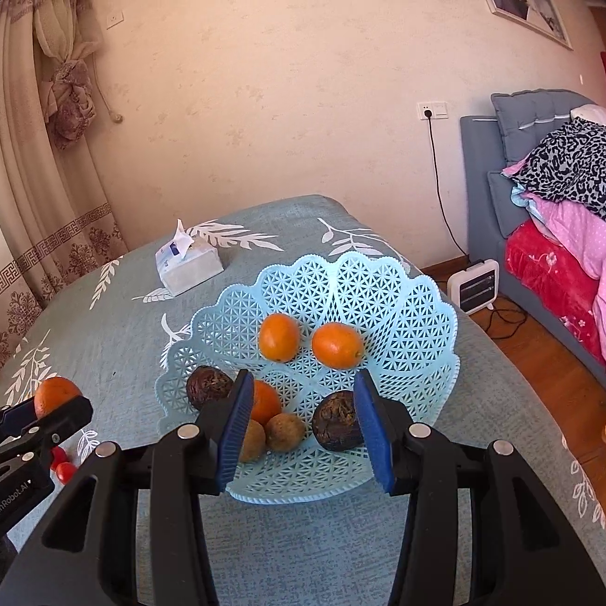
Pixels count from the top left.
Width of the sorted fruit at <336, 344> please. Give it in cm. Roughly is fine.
Something like 4 centimetres.
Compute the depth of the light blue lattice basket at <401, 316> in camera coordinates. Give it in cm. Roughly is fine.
Somewhere near 22 centimetres.
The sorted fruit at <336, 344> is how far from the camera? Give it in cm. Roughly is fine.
It's about 21 centimetres away.
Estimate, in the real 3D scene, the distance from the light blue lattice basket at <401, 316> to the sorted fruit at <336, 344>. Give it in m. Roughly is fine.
Roughly 0.06 metres in a straight line.
